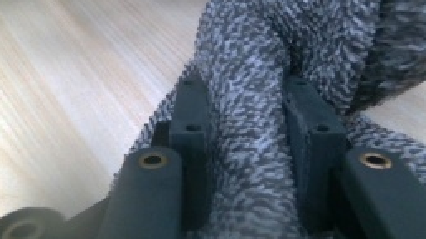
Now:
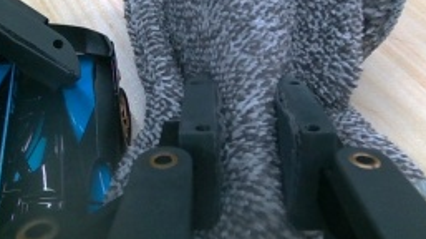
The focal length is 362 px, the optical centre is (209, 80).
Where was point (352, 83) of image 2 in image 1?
moved
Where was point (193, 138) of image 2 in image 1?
on the gripper
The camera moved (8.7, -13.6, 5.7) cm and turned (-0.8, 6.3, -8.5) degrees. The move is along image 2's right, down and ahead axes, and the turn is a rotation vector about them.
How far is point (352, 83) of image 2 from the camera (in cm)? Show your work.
In image 1: it moved, so can't triangulate
Estimated depth ≈ 9.0 cm
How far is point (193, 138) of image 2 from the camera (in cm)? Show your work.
In image 1: it moves with the camera, so can't triangulate
Estimated depth ≈ 6.7 cm
